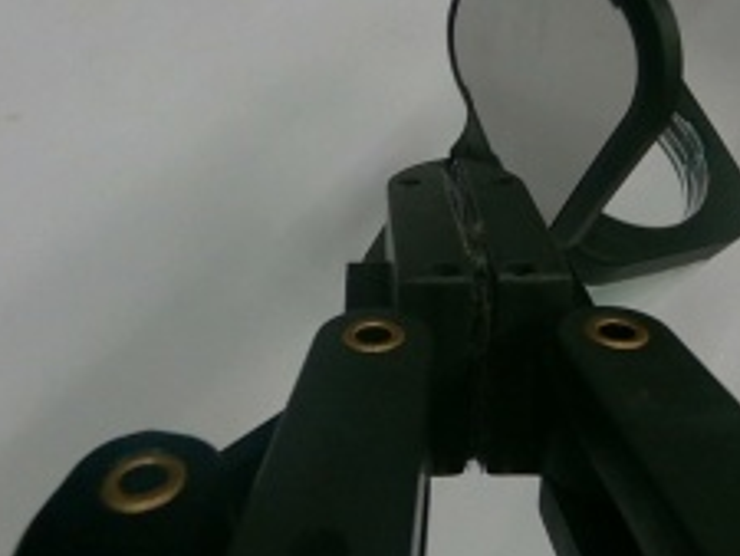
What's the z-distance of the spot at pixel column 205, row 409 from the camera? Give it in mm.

228

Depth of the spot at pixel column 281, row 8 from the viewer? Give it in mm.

318

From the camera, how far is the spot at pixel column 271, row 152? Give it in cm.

27.9

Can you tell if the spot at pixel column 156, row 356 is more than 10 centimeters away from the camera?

yes

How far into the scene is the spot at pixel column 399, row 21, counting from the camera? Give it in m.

0.333

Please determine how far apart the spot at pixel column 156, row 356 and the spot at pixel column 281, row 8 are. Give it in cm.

17.3

